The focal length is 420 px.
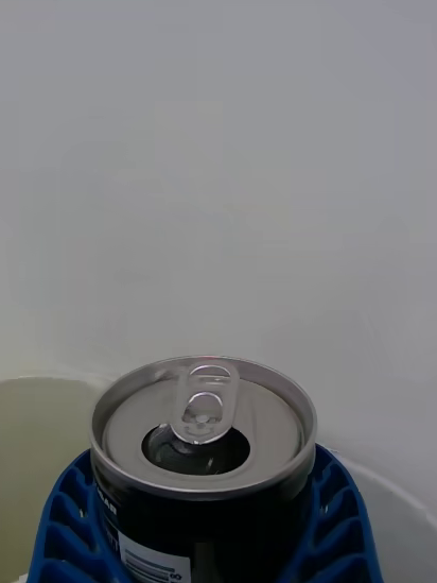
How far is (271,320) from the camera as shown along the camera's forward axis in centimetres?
27.1

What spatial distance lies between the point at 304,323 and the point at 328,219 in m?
0.066

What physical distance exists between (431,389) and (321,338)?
0.071m

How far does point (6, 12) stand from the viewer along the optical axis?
0.933ft

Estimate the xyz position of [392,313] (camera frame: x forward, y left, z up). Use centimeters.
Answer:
(24.2, -10.0, -1.3)

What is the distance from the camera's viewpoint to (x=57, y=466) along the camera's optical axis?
369mm

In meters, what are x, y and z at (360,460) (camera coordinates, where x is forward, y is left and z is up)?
(0.291, -0.099, -0.119)

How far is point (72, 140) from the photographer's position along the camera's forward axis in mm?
283

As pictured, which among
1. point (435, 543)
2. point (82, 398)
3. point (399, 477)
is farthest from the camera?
point (82, 398)

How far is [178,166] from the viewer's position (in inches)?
10.33

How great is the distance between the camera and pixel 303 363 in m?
0.275

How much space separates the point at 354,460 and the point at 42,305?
0.881ft

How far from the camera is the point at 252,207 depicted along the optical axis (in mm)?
251

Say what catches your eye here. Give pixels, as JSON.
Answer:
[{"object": "can", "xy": [203, 443]}]

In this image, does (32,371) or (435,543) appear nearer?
(435,543)

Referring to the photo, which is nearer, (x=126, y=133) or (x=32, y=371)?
(x=126, y=133)

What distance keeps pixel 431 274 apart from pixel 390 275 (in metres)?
0.020

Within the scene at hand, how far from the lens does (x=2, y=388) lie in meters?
0.354
